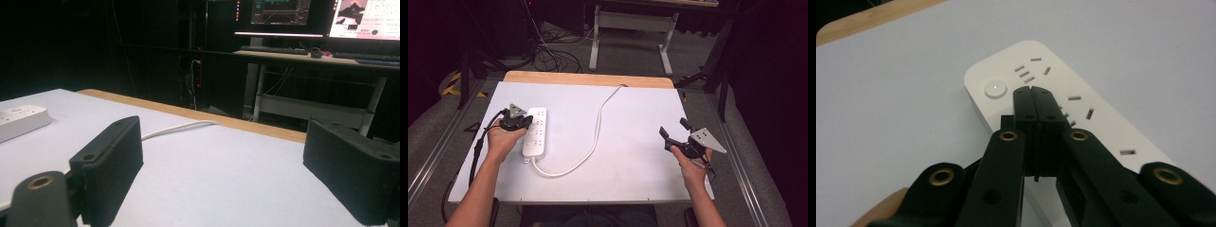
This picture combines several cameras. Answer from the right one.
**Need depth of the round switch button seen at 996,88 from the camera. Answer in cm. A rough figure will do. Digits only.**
14

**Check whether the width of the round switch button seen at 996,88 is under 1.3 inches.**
Yes.

